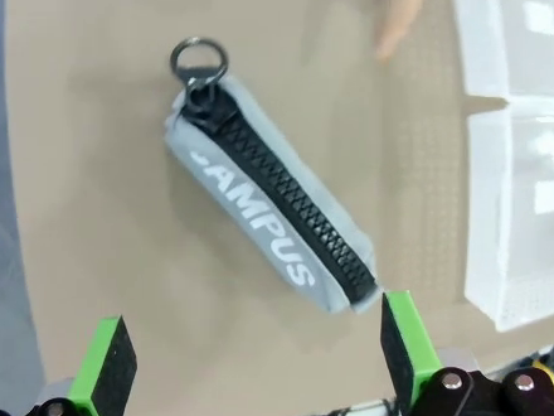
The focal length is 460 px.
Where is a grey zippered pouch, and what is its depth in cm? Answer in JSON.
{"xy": [270, 197], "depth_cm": 30.2}
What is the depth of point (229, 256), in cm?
40.1
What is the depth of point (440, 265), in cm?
43.0
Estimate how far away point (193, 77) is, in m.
0.309
